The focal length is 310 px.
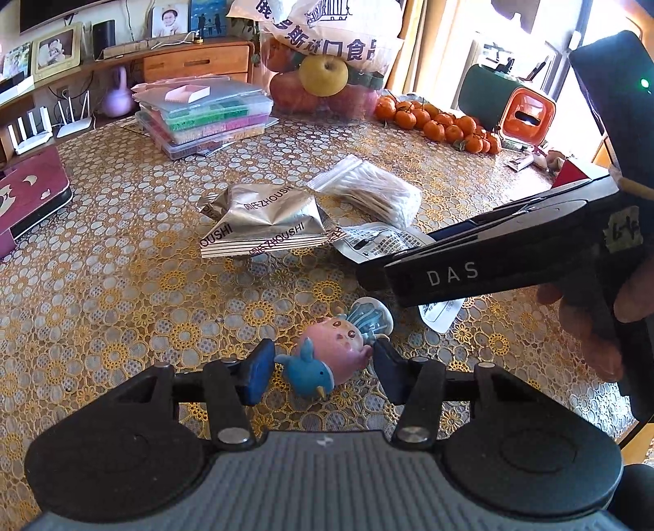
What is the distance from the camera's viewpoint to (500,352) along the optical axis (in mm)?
191

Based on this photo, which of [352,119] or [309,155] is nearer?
[309,155]

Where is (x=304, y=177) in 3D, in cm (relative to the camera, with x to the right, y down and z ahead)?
(-1.9, -9.5, 29.9)

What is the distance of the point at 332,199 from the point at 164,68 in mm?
1338

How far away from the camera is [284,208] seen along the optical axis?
19.9 centimetres

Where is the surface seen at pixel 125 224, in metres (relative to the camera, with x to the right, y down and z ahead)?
(-0.171, -0.041, 0.223)

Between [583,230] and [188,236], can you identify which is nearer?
[583,230]

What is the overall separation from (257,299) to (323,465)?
151mm

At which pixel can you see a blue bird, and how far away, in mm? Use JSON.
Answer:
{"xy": [308, 374], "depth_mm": 131}

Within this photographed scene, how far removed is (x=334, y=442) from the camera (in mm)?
58

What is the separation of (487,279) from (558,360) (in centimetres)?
18.3

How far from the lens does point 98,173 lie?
0.884 feet

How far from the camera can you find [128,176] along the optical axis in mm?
269

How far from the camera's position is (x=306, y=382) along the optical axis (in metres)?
0.131

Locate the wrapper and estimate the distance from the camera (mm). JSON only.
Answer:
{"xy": [379, 241], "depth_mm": 213}

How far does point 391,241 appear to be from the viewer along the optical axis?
21.2 cm

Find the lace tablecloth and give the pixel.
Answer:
(122, 286)

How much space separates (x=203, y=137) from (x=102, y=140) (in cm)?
18.5

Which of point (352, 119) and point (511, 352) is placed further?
point (352, 119)

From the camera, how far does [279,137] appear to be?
0.357 metres
